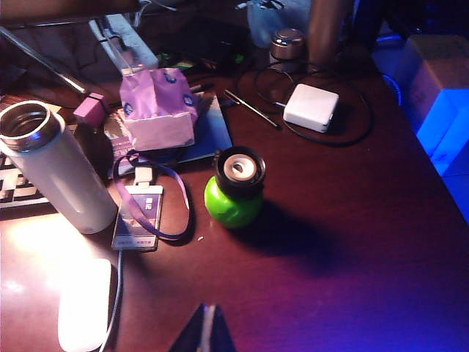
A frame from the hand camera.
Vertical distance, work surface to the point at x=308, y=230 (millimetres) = 0
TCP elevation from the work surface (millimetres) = 336
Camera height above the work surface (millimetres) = 435
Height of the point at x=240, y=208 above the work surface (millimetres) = 64
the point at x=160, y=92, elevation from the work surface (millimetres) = 87
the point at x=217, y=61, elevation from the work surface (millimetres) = 34
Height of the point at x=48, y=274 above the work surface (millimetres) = 0
